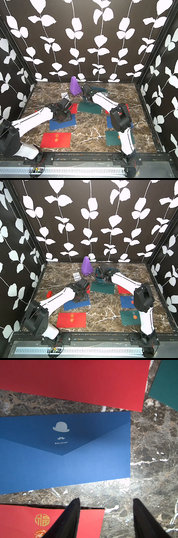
Input: Check whether the end effector's approach axis comes within 1 inch of the blue envelope at x=56, y=460.
Output: No.
Input: Along the gripper's pointing direction, how far is the fingertip plane from the blue envelope at x=56, y=460? Use a full sentence.
Output: Along where the gripper points, the separation between its tips and the blue envelope at x=56, y=460 is 2.8 inches.
